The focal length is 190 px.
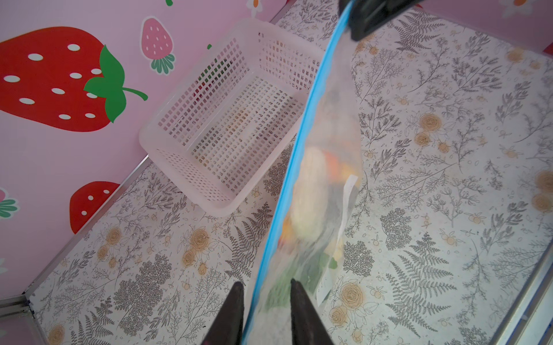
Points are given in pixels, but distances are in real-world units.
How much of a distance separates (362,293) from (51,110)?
0.625m

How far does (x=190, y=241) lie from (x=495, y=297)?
54.9cm

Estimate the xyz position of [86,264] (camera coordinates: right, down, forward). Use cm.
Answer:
(-42.6, 18.2, 45.3)

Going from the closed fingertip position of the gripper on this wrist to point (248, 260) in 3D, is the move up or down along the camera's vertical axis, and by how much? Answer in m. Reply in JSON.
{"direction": "down", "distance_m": 0.099}

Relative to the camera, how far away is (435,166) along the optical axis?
37.5 centimetres

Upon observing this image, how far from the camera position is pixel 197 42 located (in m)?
0.461

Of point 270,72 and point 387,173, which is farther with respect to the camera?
point 270,72

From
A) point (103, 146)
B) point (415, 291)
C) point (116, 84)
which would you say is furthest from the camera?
point (103, 146)

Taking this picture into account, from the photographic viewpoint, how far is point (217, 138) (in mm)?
474

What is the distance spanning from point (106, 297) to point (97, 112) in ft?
1.213

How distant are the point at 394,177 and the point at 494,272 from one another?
0.201 meters

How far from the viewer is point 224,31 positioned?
0.494 m

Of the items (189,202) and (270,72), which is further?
(270,72)

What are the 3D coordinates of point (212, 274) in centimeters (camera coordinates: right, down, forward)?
(-11.5, 17.9, 39.6)

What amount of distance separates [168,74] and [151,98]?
2.55 inches

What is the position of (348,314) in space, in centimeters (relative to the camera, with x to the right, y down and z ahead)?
(14.0, 21.7, 33.7)

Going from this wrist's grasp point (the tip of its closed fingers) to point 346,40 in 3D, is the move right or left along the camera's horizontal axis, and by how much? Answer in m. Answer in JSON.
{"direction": "right", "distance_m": 0.030}

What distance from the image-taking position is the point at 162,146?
1.356 feet

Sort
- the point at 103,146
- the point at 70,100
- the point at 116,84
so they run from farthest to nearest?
the point at 103,146 → the point at 116,84 → the point at 70,100

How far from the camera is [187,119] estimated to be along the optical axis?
17.77 inches

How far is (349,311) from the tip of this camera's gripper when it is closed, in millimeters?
325

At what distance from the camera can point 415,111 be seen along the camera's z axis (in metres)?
0.410

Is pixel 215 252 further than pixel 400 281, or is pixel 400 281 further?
pixel 215 252

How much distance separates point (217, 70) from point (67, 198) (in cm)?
43.4

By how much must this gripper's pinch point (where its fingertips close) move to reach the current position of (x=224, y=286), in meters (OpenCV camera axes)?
(-0.086, 0.145, 0.291)

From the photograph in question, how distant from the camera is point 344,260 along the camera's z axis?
0.360m

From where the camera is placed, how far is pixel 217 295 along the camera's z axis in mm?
383
